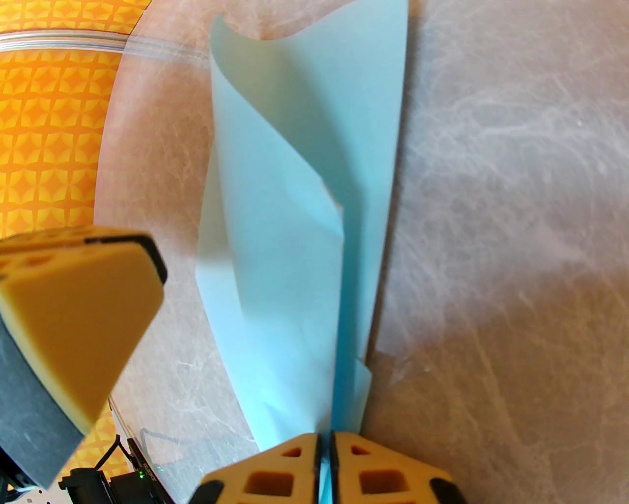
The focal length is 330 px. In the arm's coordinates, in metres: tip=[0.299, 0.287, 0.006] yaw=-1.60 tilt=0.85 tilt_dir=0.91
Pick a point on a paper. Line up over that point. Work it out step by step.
Paper: at (296, 210)
Going straight down, the gripper lands at: (336, 427)
Gap right in the image ≈ -0.007 m
Gap up in the image ≈ 0.066 m
Image right, in the arm's axes = (cos(yaw), sin(yaw)) = (cos(-1.60), sin(-1.60)) = (-0.029, -1.000)
Image up, in the arm's axes = (-sin(yaw), cos(yaw)) = (1.000, -0.029)
Move = gap right × image right + gap up × image up = -0.007 × (-0.029, -1.000) + 0.066 × (1.000, -0.029) = (0.066, 0.005) m
Goal = tip + move = (0.299, 0.287) + (0.066, 0.005) = (0.365, 0.292) m
Distance to move = √(0.066² + 0.005²) = 0.066 m
Lined up before moving (within 0.02 m)? 0.066 ≥ 0.02, so no
